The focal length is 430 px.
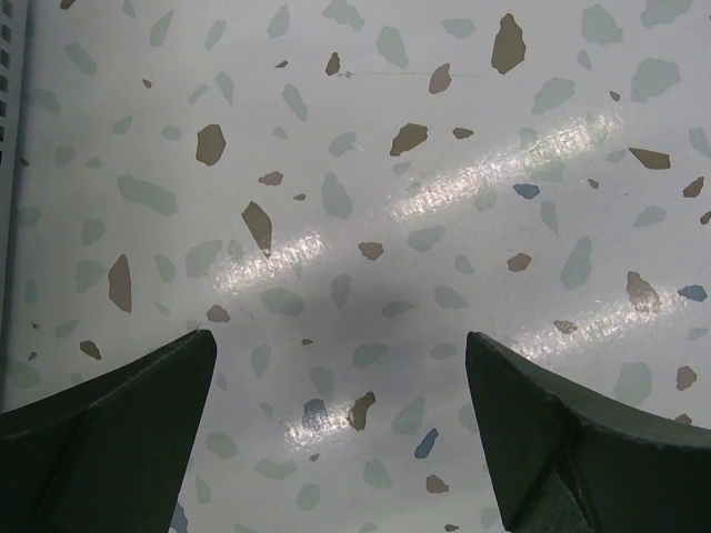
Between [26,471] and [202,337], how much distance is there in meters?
0.074

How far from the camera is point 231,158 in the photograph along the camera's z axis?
0.656 feet

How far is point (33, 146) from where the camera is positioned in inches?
8.15

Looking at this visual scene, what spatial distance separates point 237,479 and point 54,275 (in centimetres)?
13.3

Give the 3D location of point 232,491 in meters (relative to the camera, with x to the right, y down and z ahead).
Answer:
(-0.063, 0.108, 0.209)

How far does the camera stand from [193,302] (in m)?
0.205

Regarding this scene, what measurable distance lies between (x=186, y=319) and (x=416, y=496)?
137 millimetres

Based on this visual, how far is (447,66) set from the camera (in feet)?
0.623

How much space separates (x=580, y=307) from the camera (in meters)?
0.191

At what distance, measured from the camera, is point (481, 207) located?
0.630 ft

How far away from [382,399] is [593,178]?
136 millimetres

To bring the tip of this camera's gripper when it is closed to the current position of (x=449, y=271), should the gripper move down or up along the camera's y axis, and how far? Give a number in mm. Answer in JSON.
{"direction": "up", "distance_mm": 24}

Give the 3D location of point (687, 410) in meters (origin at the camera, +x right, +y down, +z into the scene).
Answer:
(0.144, 0.062, 0.190)

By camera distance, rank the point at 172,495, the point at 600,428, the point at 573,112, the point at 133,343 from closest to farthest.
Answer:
the point at 600,428, the point at 172,495, the point at 573,112, the point at 133,343

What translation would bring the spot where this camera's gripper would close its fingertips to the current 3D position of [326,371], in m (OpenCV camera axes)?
(-0.009, 0.023, 0.054)

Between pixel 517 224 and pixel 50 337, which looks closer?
pixel 517 224

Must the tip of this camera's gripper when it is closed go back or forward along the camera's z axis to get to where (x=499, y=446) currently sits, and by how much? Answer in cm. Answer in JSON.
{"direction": "back", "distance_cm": 3.6}

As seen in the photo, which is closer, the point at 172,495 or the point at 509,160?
the point at 172,495

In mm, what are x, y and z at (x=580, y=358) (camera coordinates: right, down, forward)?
(97, 39, 192)

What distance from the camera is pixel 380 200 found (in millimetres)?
195

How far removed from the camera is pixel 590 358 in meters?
0.192

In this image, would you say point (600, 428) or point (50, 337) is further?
point (50, 337)

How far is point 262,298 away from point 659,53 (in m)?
0.204

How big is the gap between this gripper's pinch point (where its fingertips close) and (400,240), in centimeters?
6.6

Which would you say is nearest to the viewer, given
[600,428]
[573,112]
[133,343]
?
[600,428]

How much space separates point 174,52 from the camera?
0.654 ft

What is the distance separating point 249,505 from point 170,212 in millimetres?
146
